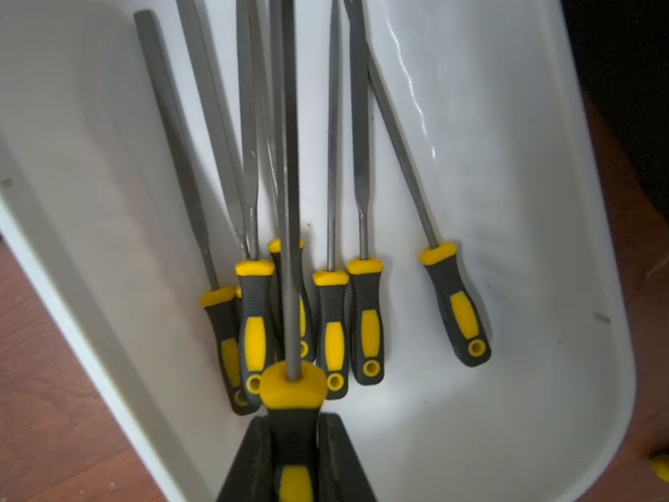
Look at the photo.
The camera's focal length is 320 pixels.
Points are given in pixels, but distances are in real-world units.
**Question:** Estimate the distance that separates the spot at x=252, y=379 and the spot at x=108, y=114.
**Answer:** Around 0.126 m

**Question:** Which would the camera see as farther away: the spot at x=501, y=343 or the spot at x=108, y=114?
**Answer:** The spot at x=501, y=343

**Question:** What is the depth value of the spot at x=252, y=379?
**Answer:** Around 0.145 m

